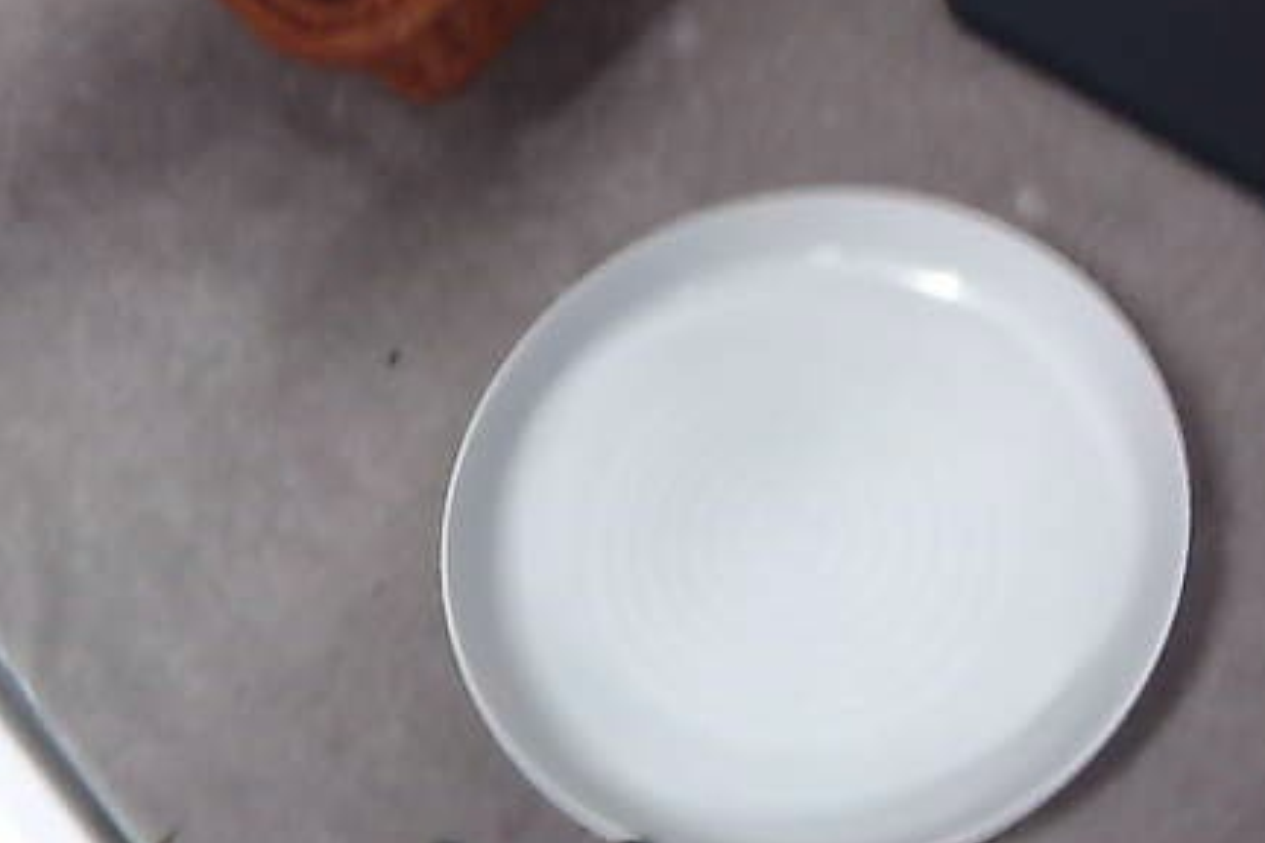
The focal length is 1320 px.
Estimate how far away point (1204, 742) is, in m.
0.303
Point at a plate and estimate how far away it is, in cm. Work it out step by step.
Position in the image: (824, 531)
Edge pixels: (440, 537), (1190, 537)
Span in the image = 1190 - 440 = 750 px
Actual span: about 18.5 cm
Depth = focal length * actual span / span in the image = 1320 * 18.5 / 750 = 32.6 cm
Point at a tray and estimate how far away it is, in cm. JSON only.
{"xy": [1202, 45], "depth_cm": 36.0}
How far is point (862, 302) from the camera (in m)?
0.364
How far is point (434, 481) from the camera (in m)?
0.391
